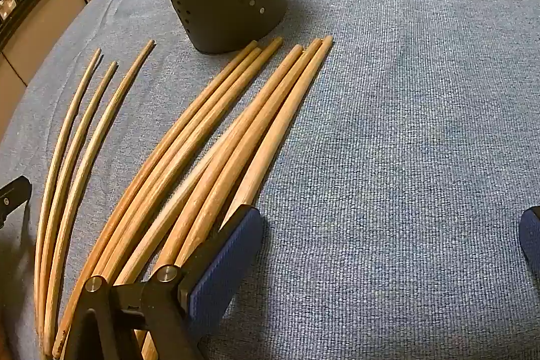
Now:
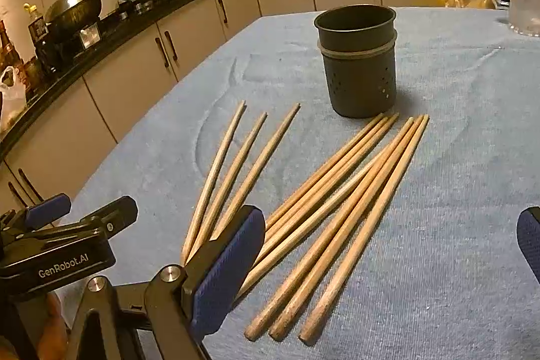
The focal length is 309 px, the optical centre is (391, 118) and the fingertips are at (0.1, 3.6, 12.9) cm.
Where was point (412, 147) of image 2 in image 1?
[292, 106]
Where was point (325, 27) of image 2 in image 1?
out of view
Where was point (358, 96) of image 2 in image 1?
[212, 17]
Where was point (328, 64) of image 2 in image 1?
out of view
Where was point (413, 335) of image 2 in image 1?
out of view
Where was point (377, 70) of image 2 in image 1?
out of view
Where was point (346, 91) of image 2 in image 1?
[190, 13]
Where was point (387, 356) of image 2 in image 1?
out of view
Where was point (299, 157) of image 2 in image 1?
[132, 136]
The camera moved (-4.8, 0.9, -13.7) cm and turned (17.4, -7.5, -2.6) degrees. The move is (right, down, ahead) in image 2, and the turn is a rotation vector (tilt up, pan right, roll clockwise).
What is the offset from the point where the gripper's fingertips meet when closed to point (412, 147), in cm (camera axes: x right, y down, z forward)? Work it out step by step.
In image 1: (292, 106)
Lens distortion: small
Corrected for the turn = (292, 106) rotated by (-17.4, 7.5, 2.6) degrees = (331, 197)
Disparity in x = 331 - 412 = -81 px
Pixels from centre = 331 - 391 = -60 px
Depth = (focal length * move right - pixels from centre * move ahead) / disparity = (309 * (-4.8) - (-60) * (-13.7)) / (-81) = (-1483.2 - 822) / (-81) = -2305.2 / (-81) = 28.5 cm
Right of the camera = (x - centre x) * depth / focal length = (412 - 391) * 28.5 / 309 = 1.9 cm
Down from the camera = (y - centre y) * depth / focal length = (147 - 118) * 28.5 / 309 = 2.7 cm
Offset = (right, down, depth) - fingertips = (1.9, 2.7, 28.5) - (0.1, 3.6, 12.9) = (1.8, -0.9, 15.6) cm
Between the fingers? no
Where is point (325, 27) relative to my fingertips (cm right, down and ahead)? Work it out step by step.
In image 1: out of view, so can't triangulate
Depth by eye: about 30.6 cm
Right of the camera: about -6.8 cm
Down from the camera: about -9.5 cm
Offset = (right, down, depth) - fingertips = (-6.8, -9.5, 30.6) - (0.1, 3.6, 12.9) = (-6.9, -13.1, 17.7) cm
Between the fingers? no
